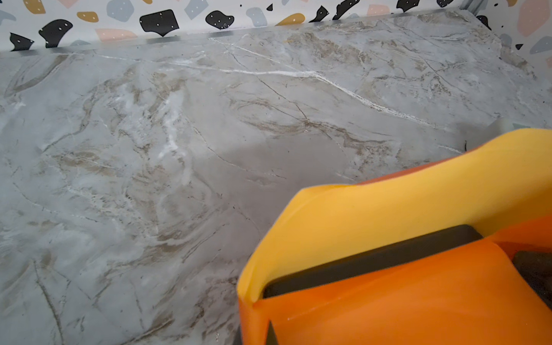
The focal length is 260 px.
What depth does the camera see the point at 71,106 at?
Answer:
The camera is 30.9 centimetres from the point at 71,106.
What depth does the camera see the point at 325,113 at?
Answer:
The camera is 36.9 centimetres from the point at 325,113.
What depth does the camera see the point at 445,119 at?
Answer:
The camera is 39.9 centimetres from the point at 445,119.
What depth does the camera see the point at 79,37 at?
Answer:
The camera is 39.0 centimetres from the point at 79,37.
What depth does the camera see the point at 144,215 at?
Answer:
The camera is 25.3 centimetres from the point at 144,215.
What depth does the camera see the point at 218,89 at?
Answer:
The camera is 36.1 centimetres from the point at 218,89.
